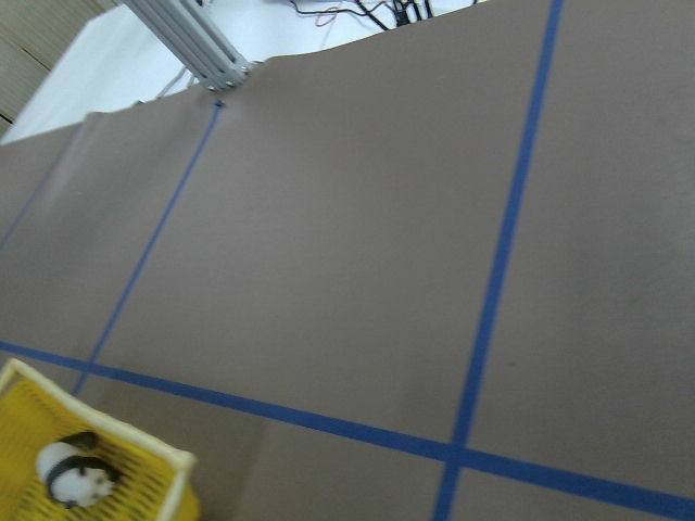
depth to the point at 438,364: 31.0cm
the point at 349,118 ↔ the point at 60,332 distance: 36.0cm
more remote of the point at 144,117 and the point at 60,332: the point at 144,117
greater camera distance (the point at 349,118, the point at 664,119): the point at 349,118
the point at 344,98 camera distance: 47.5cm
camera-to-point at 213,177 distance: 49.8cm
